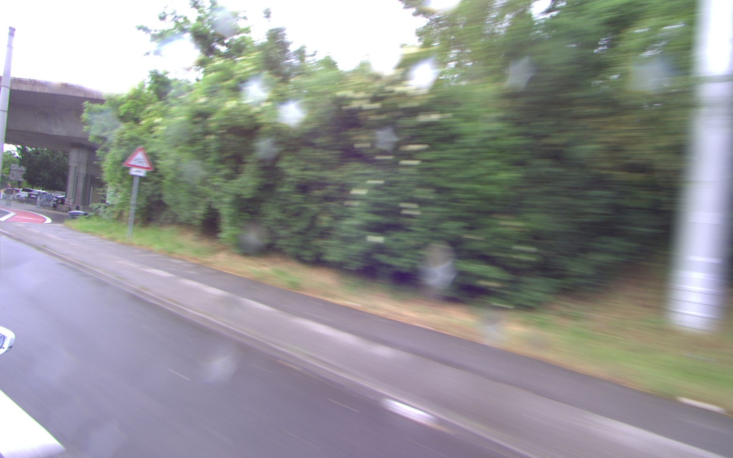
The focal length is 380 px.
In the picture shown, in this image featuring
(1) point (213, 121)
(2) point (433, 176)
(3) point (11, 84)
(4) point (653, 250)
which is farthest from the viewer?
(3) point (11, 84)

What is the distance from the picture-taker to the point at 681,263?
6.08 metres

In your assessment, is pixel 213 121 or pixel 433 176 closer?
pixel 433 176

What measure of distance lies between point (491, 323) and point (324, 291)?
328 centimetres

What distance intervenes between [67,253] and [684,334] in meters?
13.1

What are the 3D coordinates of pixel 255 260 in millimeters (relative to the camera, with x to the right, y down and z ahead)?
(-3165, 565, 10589)

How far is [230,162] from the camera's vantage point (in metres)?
9.60

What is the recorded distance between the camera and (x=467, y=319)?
6.57 metres

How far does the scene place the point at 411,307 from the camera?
23.1 feet

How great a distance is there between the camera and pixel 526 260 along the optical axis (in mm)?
6056

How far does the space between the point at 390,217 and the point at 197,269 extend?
512cm

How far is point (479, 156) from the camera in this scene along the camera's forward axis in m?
5.93

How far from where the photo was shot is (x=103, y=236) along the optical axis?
14099 millimetres

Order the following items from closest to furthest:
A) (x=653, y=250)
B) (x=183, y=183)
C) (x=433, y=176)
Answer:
(x=433, y=176) → (x=653, y=250) → (x=183, y=183)

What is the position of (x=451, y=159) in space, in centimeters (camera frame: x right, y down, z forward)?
(136, -125, 612)

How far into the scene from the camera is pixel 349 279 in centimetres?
861

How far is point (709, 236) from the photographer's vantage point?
5.44 meters

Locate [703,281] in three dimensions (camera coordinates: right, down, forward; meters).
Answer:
(4.85, 0.59, 5.45)

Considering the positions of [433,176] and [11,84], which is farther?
[11,84]

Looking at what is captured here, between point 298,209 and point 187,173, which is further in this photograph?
point 187,173

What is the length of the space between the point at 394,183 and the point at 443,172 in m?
1.04

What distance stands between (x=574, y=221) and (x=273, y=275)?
6.28m

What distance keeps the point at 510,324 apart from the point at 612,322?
153 centimetres
